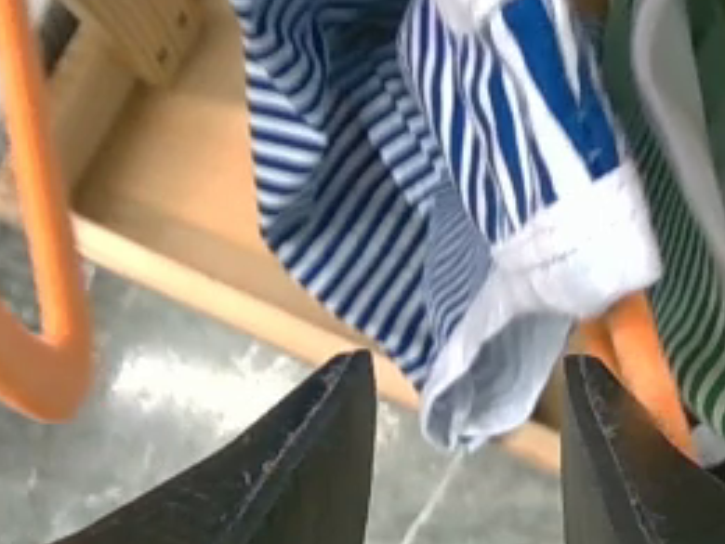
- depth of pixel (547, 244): 135 millimetres
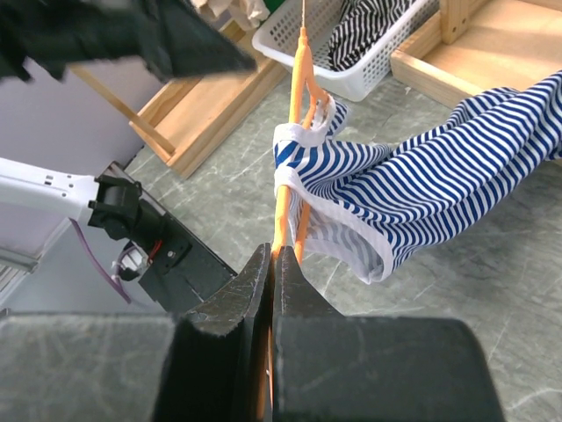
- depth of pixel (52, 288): 725 millimetres
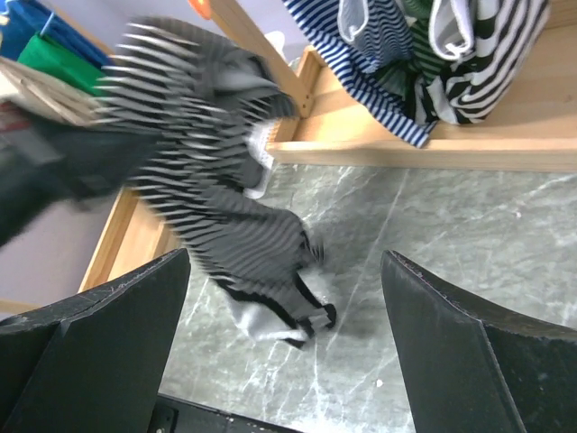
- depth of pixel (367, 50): 410 millimetres
